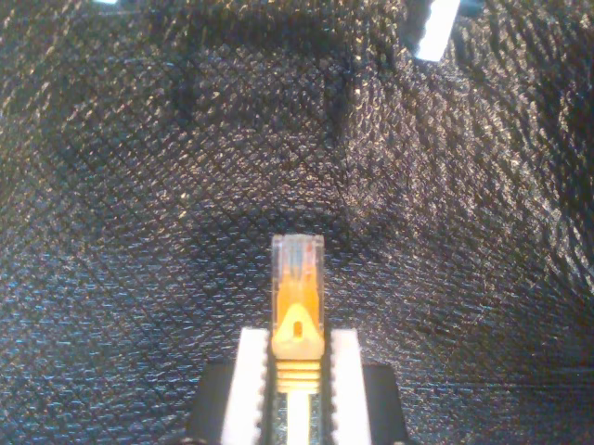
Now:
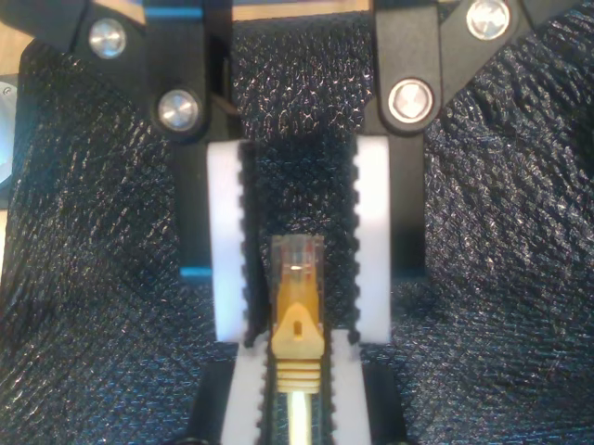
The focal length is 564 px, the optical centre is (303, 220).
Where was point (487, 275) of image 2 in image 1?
[428, 221]
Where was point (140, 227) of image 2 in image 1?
[61, 108]
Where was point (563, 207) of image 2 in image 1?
[517, 163]
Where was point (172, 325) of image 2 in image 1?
[83, 222]
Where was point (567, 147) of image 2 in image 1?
[533, 103]
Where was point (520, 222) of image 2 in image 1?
[471, 171]
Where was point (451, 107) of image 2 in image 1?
hidden
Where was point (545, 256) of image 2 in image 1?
[489, 210]
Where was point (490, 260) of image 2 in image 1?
[434, 205]
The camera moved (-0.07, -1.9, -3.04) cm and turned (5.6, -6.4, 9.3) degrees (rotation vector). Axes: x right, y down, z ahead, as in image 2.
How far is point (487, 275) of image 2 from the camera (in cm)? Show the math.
In image 1: (428, 221)
Lens distortion: small
Corrected for the turn = (428, 221) rotated by (-5.6, 6.4, -9.3) degrees = (499, 251)
Disparity in y = 251 − 275 = -24 px
Pixels from centre = 251 − 220 = 31 px
Depth = (focal length × move down − pixels from centre × move ahead) ÷ disparity = (564 × (-1.9) − 31 × (-3.04)) ÷ (-24) = (-1071.6 − (-94.24)) ÷ (-24) = -977.36 ÷ (-24) = 40.7 cm
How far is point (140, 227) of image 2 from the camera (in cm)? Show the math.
In image 1: (61, 108)
Lens distortion: small
Corrected for the turn = (61, 108) rotated by (-5.6, 6.4, -9.3) degrees = (125, 201)
Disparity in y = 201 − 227 = -26 px
Pixels from centre = 201 − 220 = -19 px
Depth = (focal length × move down − pixels from centre × move ahead) ÷ disparity = (564 × (-1.9) − (-19) × (-3.04)) ÷ (-26) = (-1071.6 − 57.76) ÷ (-26) = -1129.36 ÷ (-26) = 43.4 cm
